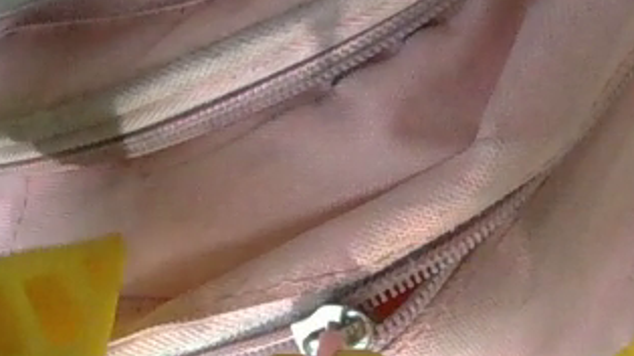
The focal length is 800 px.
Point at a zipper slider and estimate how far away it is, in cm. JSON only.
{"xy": [352, 322], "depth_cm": 13.2}
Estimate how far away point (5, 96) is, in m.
0.17
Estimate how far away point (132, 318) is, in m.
0.15
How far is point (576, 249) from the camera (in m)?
0.15
